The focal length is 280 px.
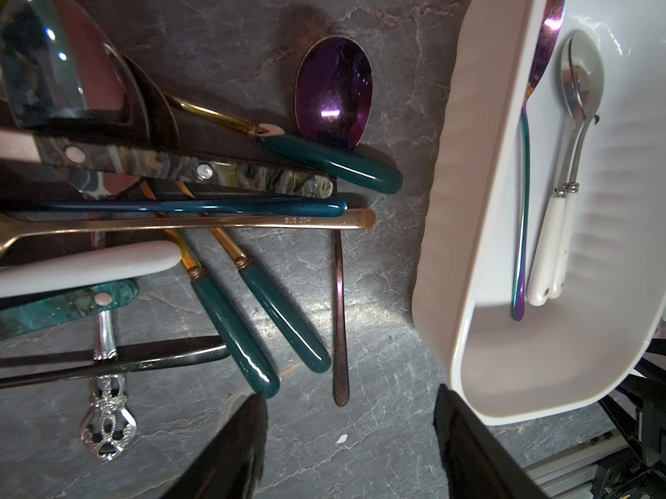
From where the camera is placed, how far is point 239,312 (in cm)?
16.8

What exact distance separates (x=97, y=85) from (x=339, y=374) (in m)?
0.184

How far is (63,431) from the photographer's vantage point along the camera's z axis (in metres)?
0.162

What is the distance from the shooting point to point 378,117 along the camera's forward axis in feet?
0.516

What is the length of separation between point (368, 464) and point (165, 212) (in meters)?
0.229

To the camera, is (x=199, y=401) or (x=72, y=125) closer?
(x=72, y=125)

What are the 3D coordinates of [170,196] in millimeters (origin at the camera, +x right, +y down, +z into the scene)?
(-79, -24, 144)

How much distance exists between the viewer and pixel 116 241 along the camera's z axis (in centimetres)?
14.2

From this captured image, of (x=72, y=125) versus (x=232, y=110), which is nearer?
(x=72, y=125)

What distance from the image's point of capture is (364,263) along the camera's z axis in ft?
0.590

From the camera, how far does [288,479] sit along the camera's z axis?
211 mm

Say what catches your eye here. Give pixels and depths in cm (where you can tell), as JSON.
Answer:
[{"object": "storage box", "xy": [444, 217]}, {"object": "purple spoon", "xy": [334, 90], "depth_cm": 12.7}, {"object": "rose-gold spoon handle", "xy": [215, 223], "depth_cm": 14.0}]

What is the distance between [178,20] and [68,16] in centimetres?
4.5

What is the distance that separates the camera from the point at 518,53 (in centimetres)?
10.0

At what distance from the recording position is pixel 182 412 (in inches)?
6.94

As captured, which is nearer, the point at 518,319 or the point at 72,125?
the point at 72,125

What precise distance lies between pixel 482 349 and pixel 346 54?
20.7cm

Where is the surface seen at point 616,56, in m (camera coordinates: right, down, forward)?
(0.193, -0.123, 0.175)
